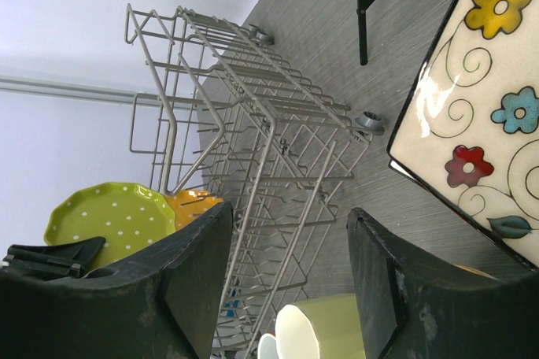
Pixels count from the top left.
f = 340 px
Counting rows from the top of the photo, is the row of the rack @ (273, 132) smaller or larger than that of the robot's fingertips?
Smaller

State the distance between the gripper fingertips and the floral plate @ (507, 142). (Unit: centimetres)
21 cm

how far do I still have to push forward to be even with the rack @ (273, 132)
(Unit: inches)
5 in

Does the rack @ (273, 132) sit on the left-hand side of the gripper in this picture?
Yep

